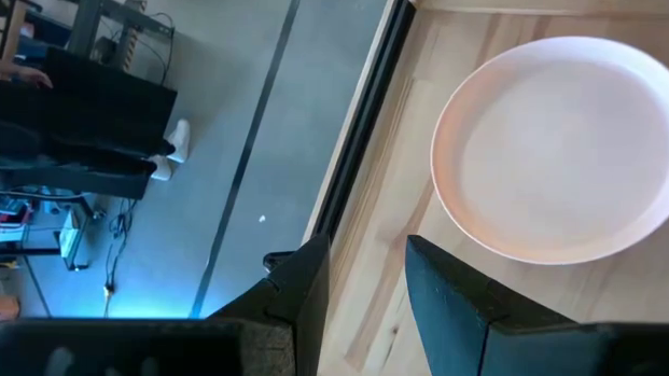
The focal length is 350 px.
<question>camera to the point at (x=39, y=17) distance pls
Reply in plain English.</question>
<answer>The point at (x=39, y=17) sits about 2.23 metres away.</answer>
<question>Is the point at (x=191, y=124) nearer to the camera than the point at (x=42, y=307), or the other way round? Reply in plain English.</question>
<answer>The point at (x=191, y=124) is the nearer one.</answer>
<question>I'm trying to figure out if the point at (x=92, y=290) or the point at (x=182, y=181) is closer to the camera. Which? Reply in plain English.</question>
<answer>The nearer one is the point at (x=182, y=181).</answer>
